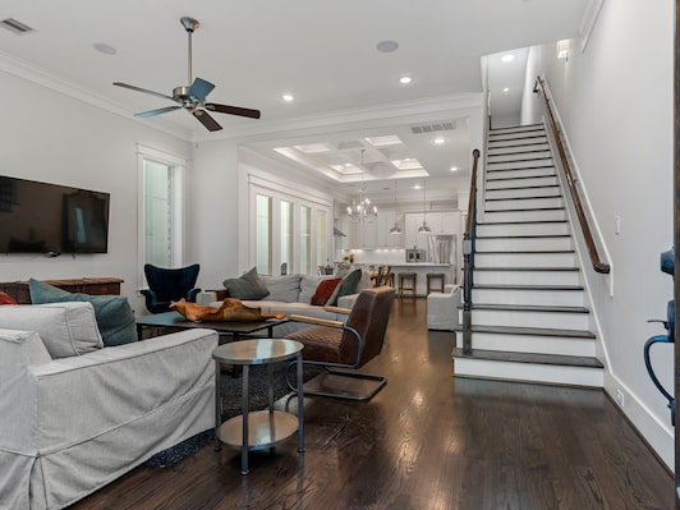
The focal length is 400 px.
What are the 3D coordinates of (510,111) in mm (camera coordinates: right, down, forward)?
(4579, -3835, 10554)

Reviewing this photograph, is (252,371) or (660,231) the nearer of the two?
(660,231)

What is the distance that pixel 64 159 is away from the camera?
16.9ft

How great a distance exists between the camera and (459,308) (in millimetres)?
3943

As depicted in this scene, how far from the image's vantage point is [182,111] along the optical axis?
6.23 meters

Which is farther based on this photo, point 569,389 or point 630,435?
point 569,389

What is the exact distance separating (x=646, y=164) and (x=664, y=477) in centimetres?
171

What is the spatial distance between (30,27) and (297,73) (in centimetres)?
261

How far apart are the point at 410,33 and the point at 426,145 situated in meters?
3.39

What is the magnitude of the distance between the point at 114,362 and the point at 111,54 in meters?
3.88

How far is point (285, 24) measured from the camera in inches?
151

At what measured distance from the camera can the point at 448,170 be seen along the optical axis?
9.39m

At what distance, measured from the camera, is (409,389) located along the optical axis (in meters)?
3.37

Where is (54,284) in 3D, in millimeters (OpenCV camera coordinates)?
(-3123, 320, 4579)

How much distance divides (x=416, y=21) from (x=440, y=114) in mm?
2044

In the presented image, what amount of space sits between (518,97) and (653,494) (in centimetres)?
982

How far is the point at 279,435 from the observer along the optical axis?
2326 millimetres

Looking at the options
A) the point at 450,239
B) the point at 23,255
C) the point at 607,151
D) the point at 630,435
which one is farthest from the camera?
the point at 450,239

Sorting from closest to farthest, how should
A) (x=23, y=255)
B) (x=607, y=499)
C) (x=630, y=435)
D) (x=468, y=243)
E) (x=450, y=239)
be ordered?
(x=607, y=499), (x=630, y=435), (x=468, y=243), (x=23, y=255), (x=450, y=239)

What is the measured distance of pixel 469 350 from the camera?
3797 mm

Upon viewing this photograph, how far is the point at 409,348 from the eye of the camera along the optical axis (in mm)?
4829

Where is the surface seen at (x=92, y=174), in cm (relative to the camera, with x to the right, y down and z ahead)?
(-327, -107, 549)

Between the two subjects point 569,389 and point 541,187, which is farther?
point 541,187
